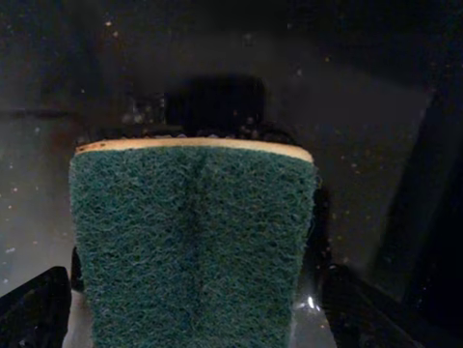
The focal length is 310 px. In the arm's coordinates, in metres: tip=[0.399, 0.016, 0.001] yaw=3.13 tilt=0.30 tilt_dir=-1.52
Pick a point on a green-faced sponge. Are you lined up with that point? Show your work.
Green-faced sponge: at (193, 243)
Spot straight below the gripper: (194, 285)
Gap right in the picture ~ 0.001 m
Gap up in the picture ~ 0.020 m
Picture right, in the arm's axes = (cos(yaw), sin(yaw)) = (cos(3.13), sin(3.13)) = (-1.000, 0.012)
Picture up, in the arm's axes = (-sin(yaw), cos(yaw)) = (-0.012, -1.000)
Move = gap right * picture right + gap up * picture up = 0.001 * (-1.000, 0.012) + 0.020 * (-0.012, -1.000) = (-0.001, -0.020) m
Goal = tip + move = (0.399, 0.016) + (-0.001, -0.020) = (0.398, -0.004) m
Length of the move = sqrt((-0.001)**2 + (-0.020)**2) = 0.02002 m
Lined up (within 0.02 m)? 0.02002 >= 0.02, so no
